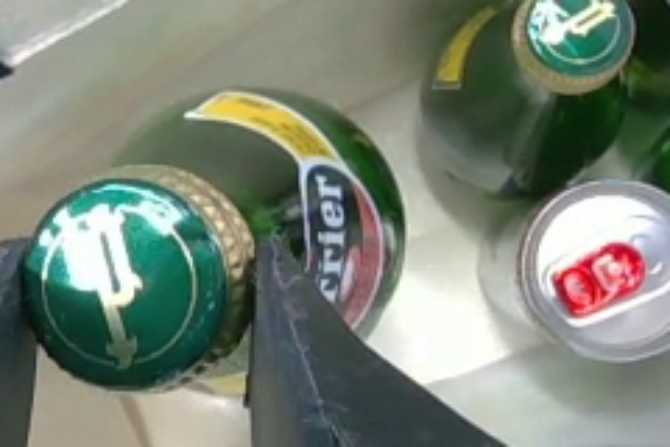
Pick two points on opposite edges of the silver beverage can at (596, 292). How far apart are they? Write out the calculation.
True size: about 5.0 cm
Edges: (596, 182), (596, 358)
Apparent size = 358 - 182 = 176 px
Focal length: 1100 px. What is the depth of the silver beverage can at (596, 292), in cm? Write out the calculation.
Distance from the camera = focal length * true size / apparent size = 1100 * 5.0 / 176 = 31.2 cm
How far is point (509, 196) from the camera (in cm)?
38.4
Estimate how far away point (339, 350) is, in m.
0.11
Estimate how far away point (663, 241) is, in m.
0.31
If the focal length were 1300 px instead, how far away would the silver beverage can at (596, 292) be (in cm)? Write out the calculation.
Distance from the camera = focal length * true size / apparent size = 1300 * 5.0 / 176 = 36.9 cm
